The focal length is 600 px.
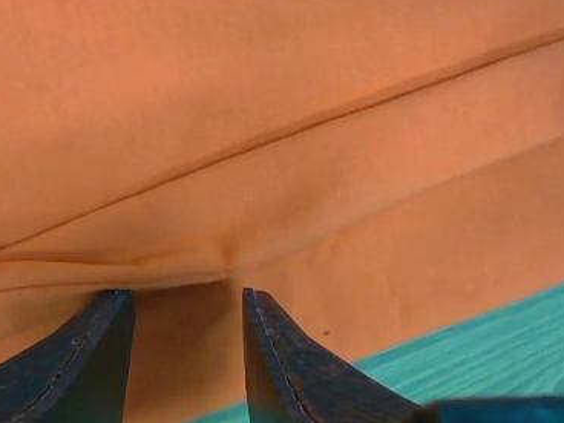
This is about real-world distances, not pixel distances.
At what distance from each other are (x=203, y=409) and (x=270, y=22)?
0.103 metres

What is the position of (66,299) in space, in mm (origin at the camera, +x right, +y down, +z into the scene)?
(-51, 21, 135)

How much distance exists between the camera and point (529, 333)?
0.203 m

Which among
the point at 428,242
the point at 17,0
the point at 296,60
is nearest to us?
the point at 17,0

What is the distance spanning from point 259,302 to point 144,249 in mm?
33

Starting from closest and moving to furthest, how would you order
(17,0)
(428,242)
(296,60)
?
(17,0) < (296,60) < (428,242)

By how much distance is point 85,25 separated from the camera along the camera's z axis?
0.423 ft

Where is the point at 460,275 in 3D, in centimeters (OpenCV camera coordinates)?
(5.0, 1.8, 17.8)

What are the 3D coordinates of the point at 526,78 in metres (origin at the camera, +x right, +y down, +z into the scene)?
(0.064, -0.035, 0.168)

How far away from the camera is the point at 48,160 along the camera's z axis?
13.3cm

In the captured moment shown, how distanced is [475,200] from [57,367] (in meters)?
0.127

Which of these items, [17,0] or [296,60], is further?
[296,60]

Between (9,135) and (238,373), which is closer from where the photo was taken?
(9,135)

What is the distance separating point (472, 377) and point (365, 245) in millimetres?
67

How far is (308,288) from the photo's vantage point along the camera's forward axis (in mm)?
164

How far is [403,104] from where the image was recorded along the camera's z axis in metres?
0.159

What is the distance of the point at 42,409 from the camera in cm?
7.3

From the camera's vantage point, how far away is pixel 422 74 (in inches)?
6.41

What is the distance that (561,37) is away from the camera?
0.174 m

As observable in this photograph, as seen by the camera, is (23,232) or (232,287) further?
(232,287)

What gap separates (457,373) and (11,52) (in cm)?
16.0

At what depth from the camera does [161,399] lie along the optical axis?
15.8cm
